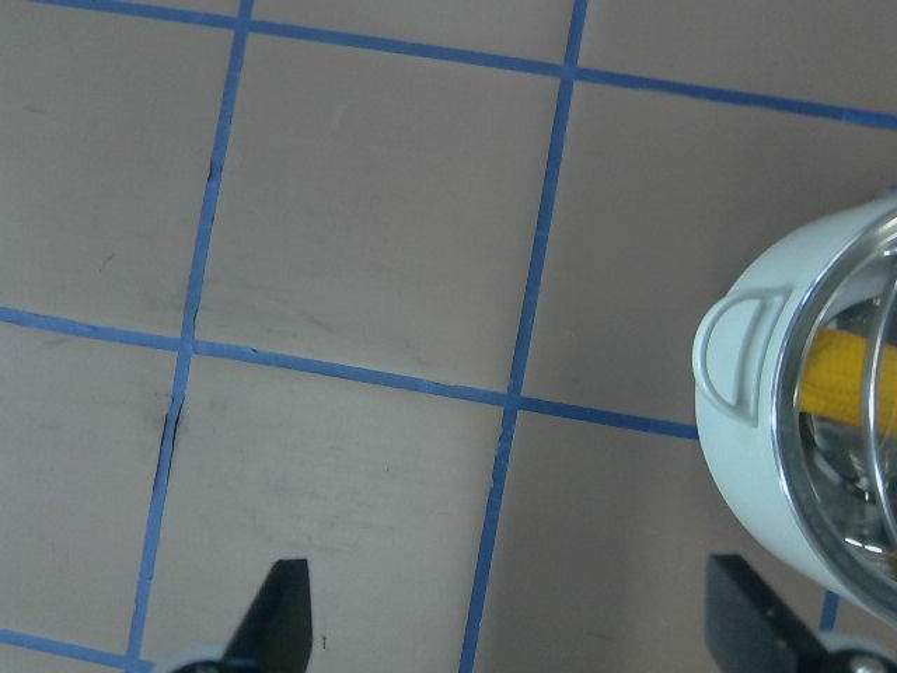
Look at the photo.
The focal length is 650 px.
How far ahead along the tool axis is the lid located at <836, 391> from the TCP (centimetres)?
Close to 19.7 centimetres.

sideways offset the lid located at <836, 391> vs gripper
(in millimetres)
Close to 199 millimetres to the right.

